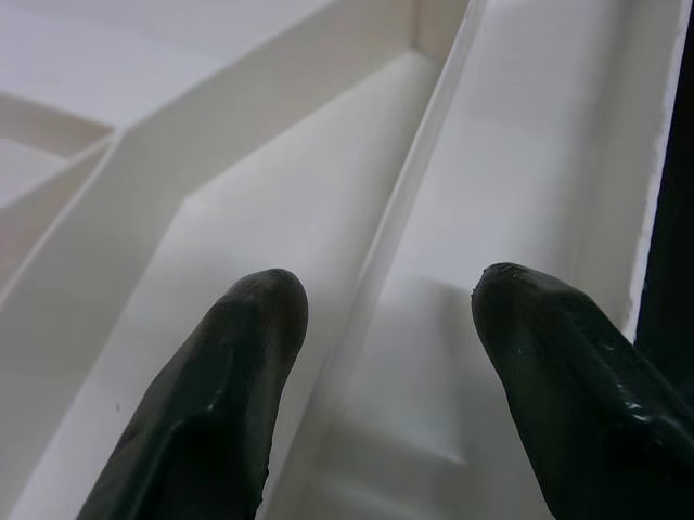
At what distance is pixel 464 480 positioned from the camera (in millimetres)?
101

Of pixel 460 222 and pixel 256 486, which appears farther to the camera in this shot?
pixel 460 222

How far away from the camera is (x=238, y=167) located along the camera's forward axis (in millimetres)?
156

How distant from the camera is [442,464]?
4.08 inches

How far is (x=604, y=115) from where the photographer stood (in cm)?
14.9

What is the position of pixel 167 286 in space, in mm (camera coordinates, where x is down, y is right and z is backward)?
(9, -59, -139)

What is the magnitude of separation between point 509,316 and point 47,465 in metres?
0.123

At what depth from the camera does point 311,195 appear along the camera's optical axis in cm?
15.2

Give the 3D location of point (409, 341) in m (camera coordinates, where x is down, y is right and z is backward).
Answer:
(0.023, 0.015, -0.121)

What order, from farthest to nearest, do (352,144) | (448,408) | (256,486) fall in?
(352,144) → (448,408) → (256,486)

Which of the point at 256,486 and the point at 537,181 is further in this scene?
the point at 537,181

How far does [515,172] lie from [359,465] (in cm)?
10.1

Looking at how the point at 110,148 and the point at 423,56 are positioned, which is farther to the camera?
the point at 423,56

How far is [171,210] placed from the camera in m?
0.147

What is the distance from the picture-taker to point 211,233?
14.8 centimetres

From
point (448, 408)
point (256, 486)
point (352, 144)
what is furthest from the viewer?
point (352, 144)

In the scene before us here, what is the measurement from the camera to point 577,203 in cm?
13.7

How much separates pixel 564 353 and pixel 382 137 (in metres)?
0.113

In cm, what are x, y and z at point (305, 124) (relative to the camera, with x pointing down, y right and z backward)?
(-5.0, -1.8, -16.2)

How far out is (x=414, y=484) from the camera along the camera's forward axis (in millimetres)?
104

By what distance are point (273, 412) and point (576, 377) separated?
0.050 metres

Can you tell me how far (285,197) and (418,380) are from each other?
3.05 inches
